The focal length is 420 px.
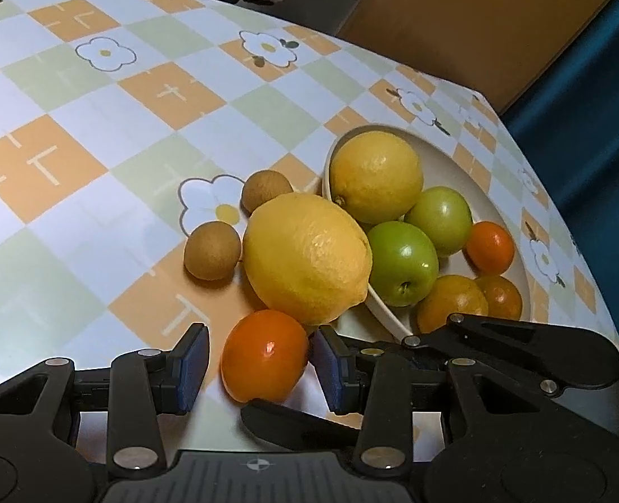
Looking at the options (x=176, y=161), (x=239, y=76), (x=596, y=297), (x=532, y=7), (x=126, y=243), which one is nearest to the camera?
(x=126, y=243)

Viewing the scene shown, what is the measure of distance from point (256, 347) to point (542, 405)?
11.2 cm

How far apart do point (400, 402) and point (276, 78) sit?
0.301 meters

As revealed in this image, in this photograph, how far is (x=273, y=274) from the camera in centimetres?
17.5

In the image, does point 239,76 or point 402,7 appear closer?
point 239,76

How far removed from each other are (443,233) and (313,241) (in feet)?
0.384

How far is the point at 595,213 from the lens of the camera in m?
0.583

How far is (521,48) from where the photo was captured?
577mm

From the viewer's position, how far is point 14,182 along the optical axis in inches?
6.50

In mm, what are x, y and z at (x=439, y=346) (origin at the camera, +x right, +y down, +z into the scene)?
(56, 40, 170)

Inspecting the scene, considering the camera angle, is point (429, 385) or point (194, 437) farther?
point (194, 437)

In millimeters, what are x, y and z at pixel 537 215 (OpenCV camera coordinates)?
(285, -42, 469)

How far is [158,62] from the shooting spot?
0.263 meters

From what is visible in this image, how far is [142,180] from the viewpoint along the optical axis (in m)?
0.207

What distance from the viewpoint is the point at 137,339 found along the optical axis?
16.5cm

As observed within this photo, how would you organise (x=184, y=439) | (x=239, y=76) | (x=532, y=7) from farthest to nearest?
(x=532, y=7) → (x=239, y=76) → (x=184, y=439)

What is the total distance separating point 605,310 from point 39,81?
65.2 cm

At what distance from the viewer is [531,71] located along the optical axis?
605 mm

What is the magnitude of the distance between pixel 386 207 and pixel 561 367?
132 mm

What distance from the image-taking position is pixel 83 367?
0.479 ft

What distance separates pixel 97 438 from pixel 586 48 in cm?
78.3

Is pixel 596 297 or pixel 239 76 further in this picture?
pixel 596 297

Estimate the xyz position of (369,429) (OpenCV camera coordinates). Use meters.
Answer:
(0.012, 0.033, 0.073)
